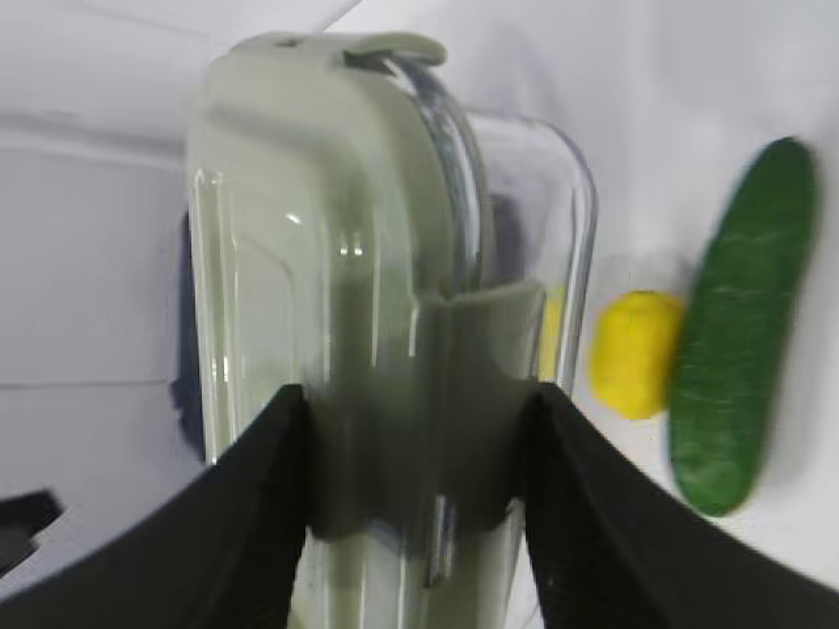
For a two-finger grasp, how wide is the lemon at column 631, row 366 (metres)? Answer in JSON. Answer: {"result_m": 0.038}
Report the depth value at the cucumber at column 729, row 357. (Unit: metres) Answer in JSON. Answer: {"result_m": 0.281}
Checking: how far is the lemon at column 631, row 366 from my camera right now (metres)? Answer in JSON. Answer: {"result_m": 0.317}
